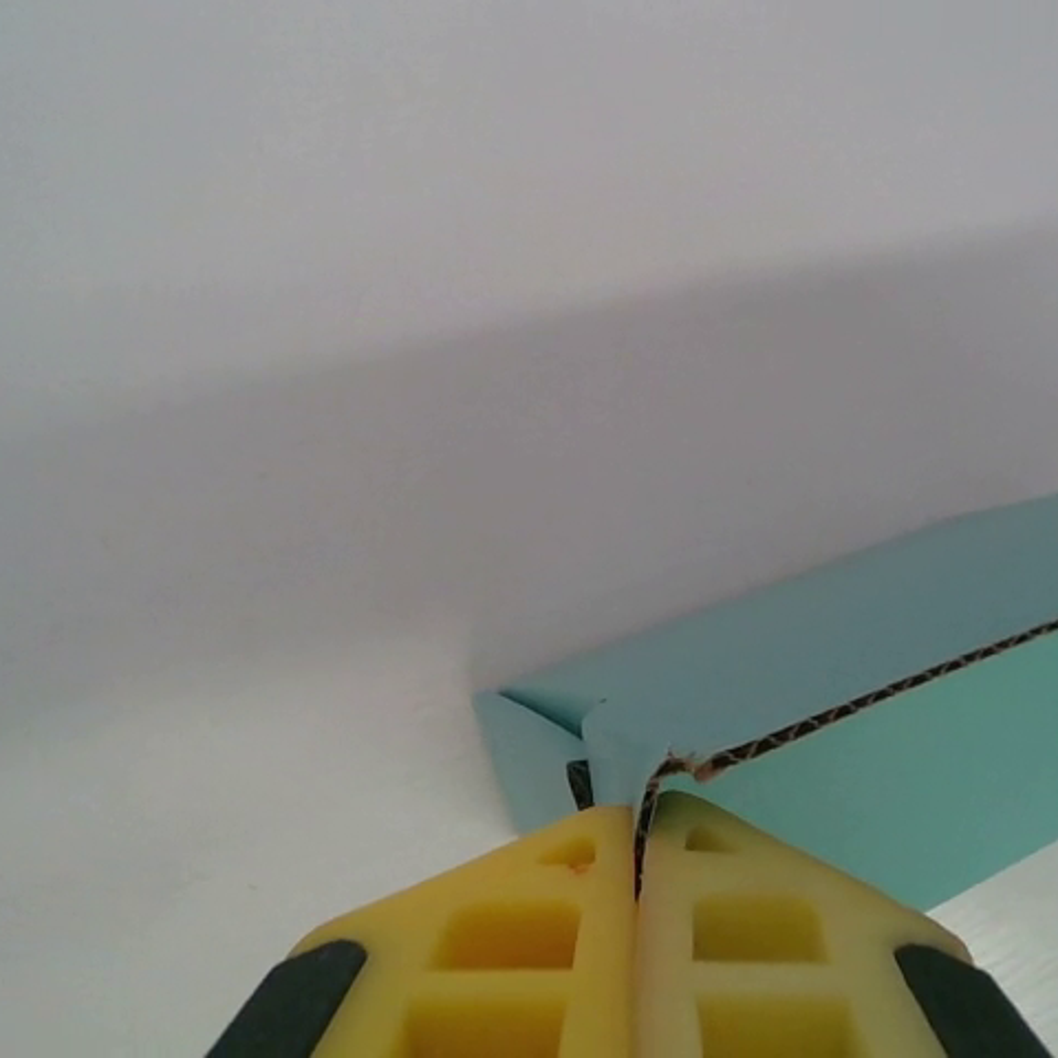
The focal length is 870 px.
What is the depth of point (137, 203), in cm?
22.4
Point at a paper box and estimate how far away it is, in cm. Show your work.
Pixel: (924, 706)
Edges: (891, 541), (1010, 863)
Apparent span = sqrt((1010 - 891)^2 + (863 - 541)^2) = 343 px
Real span: about 9.4 cm
Distance from the camera = focal length * real span / apparent span = 870 * 9.4 / 343 = 23.8 cm
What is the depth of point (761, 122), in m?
0.270
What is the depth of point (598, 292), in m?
0.247
